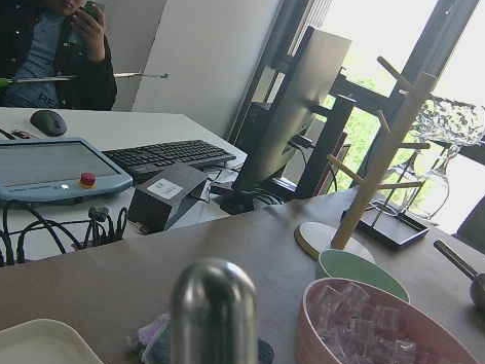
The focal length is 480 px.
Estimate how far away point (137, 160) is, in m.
1.13
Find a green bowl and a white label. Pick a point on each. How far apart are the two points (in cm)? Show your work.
Green bowl: pixel (335, 262), depth ≈ 72.1 cm
White label: pixel (163, 188), depth ≈ 94.1 cm
Offset in the image plane ≈ 28.3 cm
Depth offset = 94.1 - 72.1 = 22.0 cm
Straight-line distance = sqrt(offset in the image plane^2 + depth offset^2) = sqrt(28.3^2 + 22.0^2) = 35.8 cm
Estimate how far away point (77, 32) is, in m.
1.58
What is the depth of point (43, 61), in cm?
169.2
